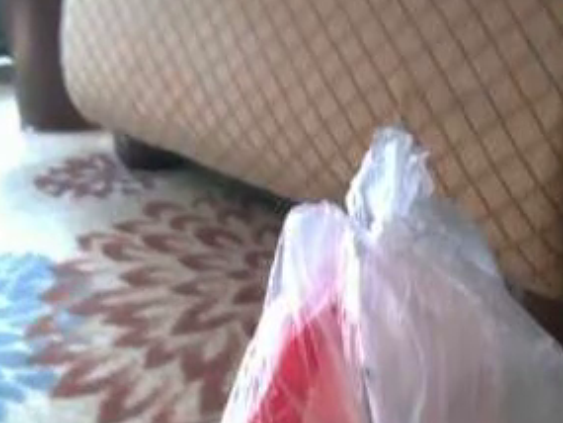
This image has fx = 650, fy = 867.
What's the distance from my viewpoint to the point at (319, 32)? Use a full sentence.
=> The point at (319, 32) has a depth from the camera of 67.6 cm.
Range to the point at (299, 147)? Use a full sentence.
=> The point at (299, 147) sits 71.4 cm from the camera.
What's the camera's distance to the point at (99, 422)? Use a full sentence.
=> The depth of the point at (99, 422) is 51.7 cm.
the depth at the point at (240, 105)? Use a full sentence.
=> Measured from the camera, the point at (240, 105) is 77.1 cm away.
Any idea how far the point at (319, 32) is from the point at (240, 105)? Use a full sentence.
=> The Euclidean distance from the point at (319, 32) to the point at (240, 105) measures 13.6 cm.
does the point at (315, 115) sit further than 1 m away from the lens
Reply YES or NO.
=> NO
